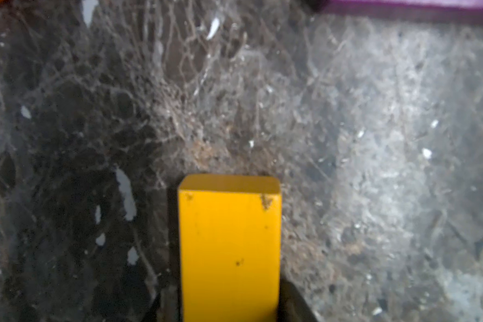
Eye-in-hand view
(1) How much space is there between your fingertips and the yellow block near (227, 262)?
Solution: 24 mm.
